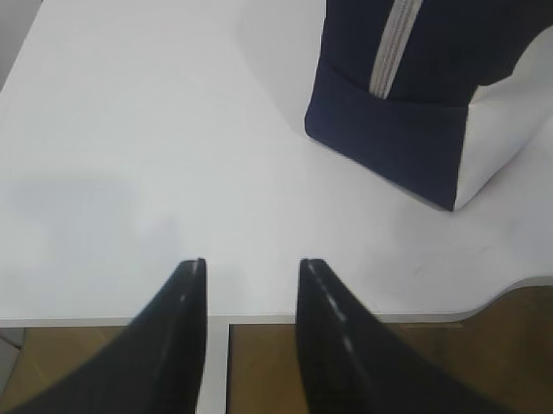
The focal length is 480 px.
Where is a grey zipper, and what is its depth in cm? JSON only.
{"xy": [383, 79], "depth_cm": 26.4}
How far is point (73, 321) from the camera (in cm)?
30.5
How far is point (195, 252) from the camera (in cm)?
32.3
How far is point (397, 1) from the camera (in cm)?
23.1
